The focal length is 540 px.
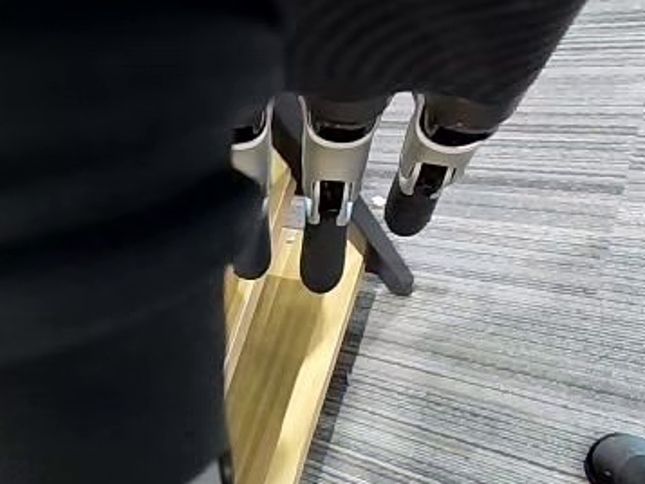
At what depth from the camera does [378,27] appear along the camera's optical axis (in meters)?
0.069

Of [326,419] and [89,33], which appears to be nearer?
[89,33]

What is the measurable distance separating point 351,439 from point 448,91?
1.777ft

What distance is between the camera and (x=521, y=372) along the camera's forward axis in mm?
540

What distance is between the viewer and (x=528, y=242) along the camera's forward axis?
58.5cm

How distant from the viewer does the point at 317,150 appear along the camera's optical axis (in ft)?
0.440

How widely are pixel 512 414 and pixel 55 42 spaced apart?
56.0 centimetres

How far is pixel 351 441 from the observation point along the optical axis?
57.3cm

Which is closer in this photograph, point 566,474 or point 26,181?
point 26,181

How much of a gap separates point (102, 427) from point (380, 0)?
0.176ft

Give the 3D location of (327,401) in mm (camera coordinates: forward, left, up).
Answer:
(600, -6, -181)

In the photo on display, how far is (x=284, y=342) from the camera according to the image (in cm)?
53.0

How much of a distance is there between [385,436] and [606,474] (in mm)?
200

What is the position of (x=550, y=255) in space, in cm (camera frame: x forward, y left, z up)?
(57.3, -22.9, -1.6)

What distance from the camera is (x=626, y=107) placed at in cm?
60.3

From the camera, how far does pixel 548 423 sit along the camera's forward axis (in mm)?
514

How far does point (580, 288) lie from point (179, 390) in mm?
565

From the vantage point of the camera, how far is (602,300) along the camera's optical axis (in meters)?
0.540

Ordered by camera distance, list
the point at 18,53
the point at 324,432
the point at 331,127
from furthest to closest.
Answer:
the point at 324,432 → the point at 331,127 → the point at 18,53

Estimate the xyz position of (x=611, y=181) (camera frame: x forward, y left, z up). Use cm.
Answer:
(58.0, -28.8, 5.8)

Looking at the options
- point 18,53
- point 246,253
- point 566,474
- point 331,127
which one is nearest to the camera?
point 18,53

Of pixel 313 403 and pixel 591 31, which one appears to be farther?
pixel 591 31

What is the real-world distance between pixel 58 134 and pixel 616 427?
22.20 inches
